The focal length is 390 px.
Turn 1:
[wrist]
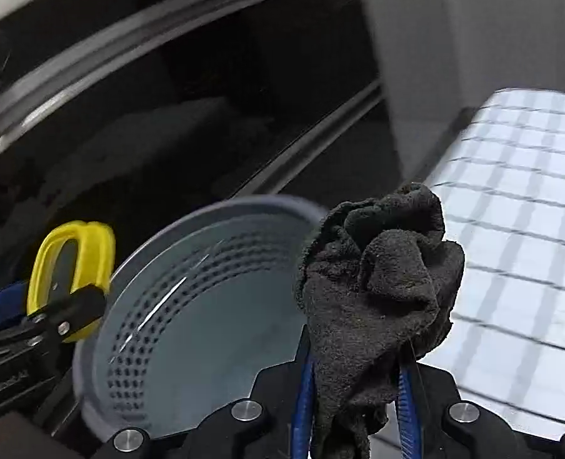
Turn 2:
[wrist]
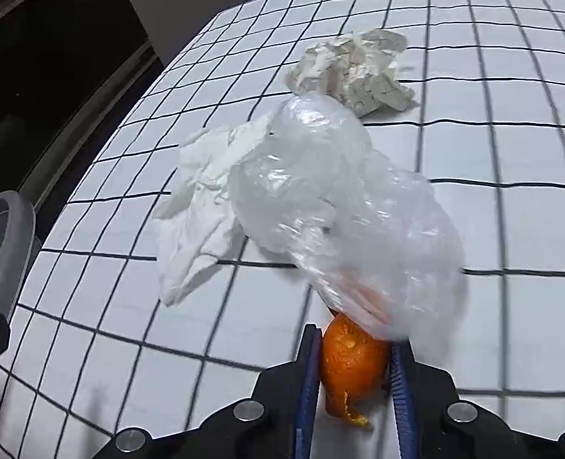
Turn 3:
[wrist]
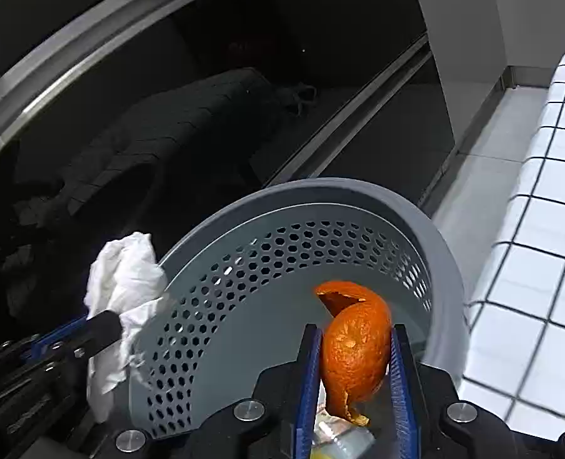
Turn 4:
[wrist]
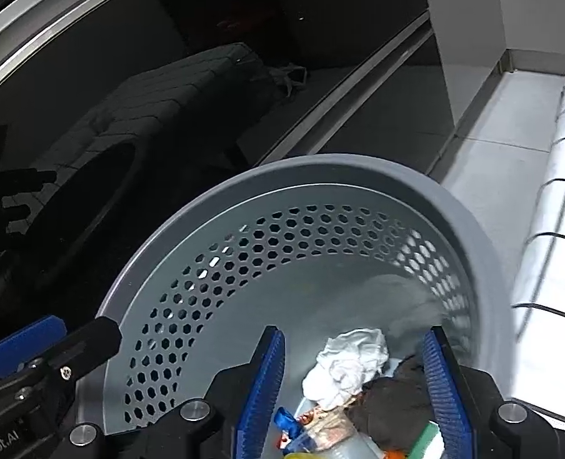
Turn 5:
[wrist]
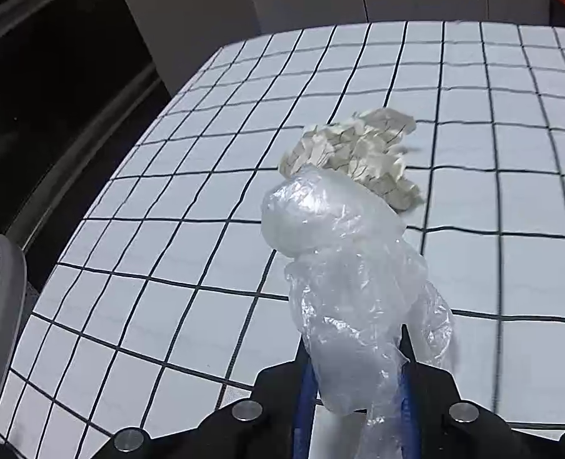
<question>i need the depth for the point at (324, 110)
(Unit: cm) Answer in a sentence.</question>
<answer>It's 28.8 centimetres away.</answer>
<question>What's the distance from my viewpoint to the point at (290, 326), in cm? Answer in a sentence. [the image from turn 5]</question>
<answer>Its depth is about 17.3 centimetres.</answer>
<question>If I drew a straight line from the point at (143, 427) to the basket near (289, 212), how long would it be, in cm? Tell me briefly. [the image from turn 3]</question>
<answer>Close to 21.3 centimetres.</answer>
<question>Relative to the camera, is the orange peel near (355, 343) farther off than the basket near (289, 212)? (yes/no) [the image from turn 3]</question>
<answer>No</answer>
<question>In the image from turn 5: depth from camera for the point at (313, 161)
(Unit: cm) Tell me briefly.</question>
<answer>18.4 centimetres.</answer>
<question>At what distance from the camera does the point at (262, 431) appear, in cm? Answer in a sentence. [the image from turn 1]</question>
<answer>It's 7.2 centimetres away.</answer>
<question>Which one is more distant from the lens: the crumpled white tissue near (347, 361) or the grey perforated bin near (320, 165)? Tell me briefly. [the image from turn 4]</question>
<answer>Probably the crumpled white tissue.</answer>
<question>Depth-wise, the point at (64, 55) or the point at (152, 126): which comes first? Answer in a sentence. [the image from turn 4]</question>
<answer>It looks like the point at (64, 55) is nearer.</answer>
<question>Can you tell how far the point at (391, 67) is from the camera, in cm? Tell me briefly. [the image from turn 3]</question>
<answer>Somewhere near 60.6 centimetres.</answer>
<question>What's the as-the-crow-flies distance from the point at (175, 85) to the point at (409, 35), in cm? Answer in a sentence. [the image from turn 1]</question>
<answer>I get 65.7 centimetres.</answer>
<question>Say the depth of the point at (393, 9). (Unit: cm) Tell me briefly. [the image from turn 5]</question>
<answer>Roughly 94.4 centimetres from the viewpoint.</answer>
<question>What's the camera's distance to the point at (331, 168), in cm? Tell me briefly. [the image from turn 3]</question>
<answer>Somewhere near 56.0 centimetres.</answer>
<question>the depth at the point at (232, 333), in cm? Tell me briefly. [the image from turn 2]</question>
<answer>Somewhere near 15.5 centimetres.</answer>
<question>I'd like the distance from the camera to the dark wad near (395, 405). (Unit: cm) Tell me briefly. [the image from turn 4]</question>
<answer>32.5 centimetres or so.</answer>
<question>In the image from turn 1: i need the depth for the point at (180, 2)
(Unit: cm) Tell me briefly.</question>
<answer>Close to 42.4 centimetres.</answer>
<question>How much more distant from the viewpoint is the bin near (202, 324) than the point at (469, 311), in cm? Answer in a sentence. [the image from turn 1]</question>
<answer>The bin near (202, 324) is farther by 22.1 centimetres.</answer>
